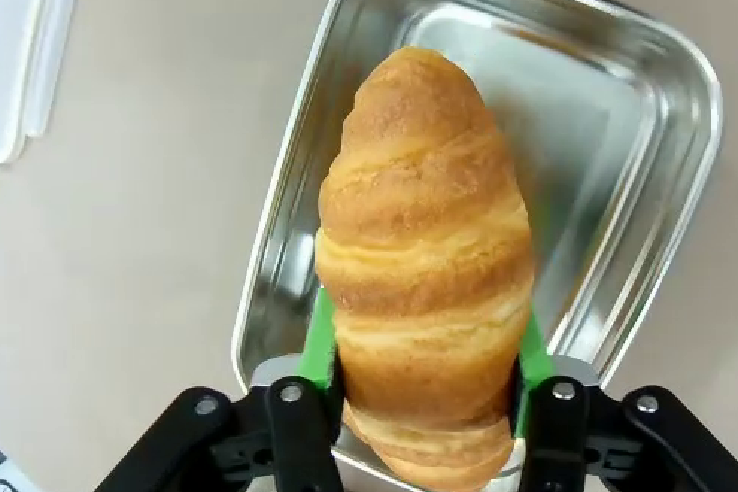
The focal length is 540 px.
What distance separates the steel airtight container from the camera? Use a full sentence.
As far as I can tell, the steel airtight container is 19.4 cm from the camera.
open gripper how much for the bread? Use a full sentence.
Side to side, the width of the bread is about 4.8 cm.
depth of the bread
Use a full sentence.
The bread sits 10.8 cm from the camera.
